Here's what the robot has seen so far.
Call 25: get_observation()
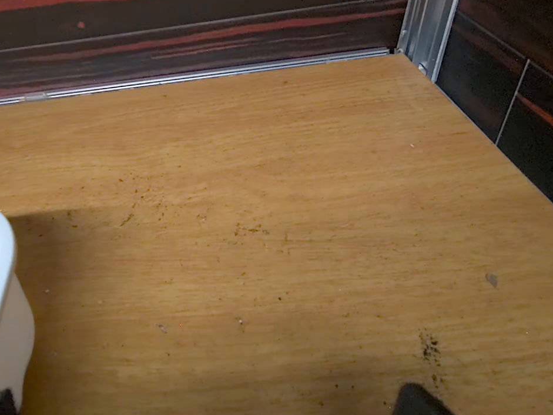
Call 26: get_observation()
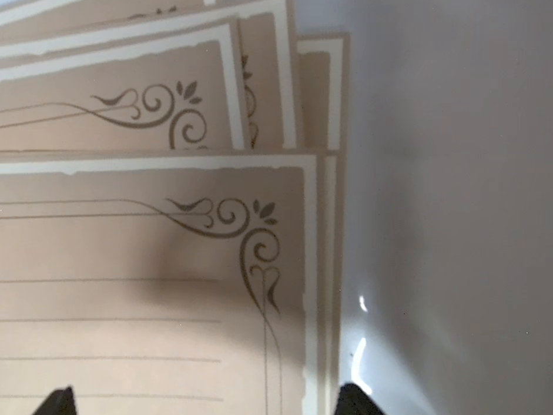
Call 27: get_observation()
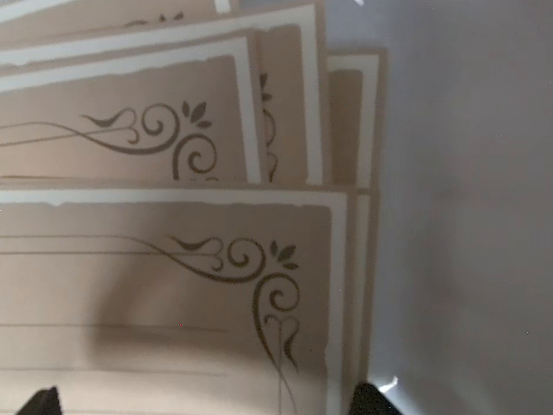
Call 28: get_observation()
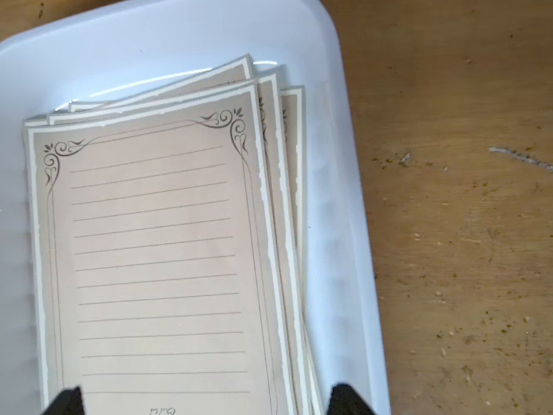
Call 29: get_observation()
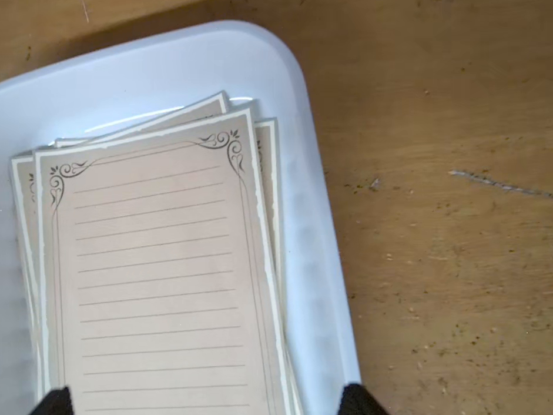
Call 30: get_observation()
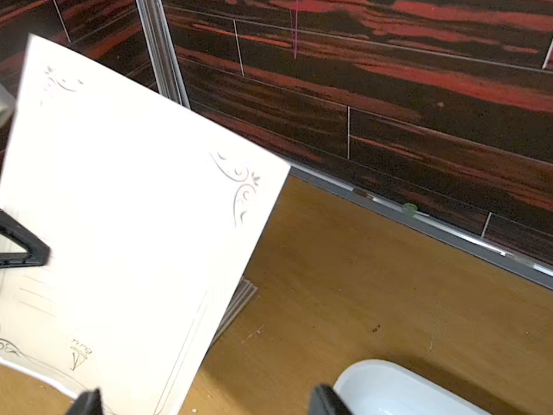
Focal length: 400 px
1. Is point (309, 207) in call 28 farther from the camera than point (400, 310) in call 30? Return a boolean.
false
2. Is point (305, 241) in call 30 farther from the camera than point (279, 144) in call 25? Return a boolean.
true
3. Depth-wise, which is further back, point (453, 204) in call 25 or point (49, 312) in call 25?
point (453, 204) in call 25
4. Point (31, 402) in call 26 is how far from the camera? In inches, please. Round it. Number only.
5
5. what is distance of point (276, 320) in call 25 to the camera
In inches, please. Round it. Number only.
9
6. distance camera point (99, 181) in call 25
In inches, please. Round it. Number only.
12
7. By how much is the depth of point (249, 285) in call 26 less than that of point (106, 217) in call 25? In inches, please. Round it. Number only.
6
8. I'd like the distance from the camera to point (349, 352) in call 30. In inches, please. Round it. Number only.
22
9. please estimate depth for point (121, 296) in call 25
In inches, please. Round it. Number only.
9
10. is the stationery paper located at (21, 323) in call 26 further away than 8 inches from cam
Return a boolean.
false
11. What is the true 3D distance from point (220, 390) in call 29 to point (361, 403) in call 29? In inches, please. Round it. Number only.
8
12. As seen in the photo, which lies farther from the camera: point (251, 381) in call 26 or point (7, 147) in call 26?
point (251, 381) in call 26
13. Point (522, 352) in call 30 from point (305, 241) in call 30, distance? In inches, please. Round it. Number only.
12
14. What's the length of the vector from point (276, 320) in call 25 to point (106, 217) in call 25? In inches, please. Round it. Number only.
5
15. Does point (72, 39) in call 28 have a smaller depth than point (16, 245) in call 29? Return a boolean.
true
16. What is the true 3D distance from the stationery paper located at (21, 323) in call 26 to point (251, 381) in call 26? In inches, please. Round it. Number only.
3
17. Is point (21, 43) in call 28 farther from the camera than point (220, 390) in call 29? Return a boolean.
false
